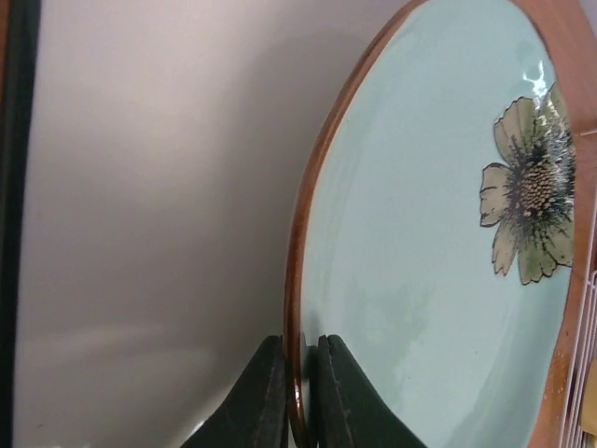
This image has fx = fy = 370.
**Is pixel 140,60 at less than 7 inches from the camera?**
Yes.

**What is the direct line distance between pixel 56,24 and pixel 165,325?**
2.8 inches.

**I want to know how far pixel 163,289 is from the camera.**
3.6 inches.

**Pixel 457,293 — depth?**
6.4 inches.

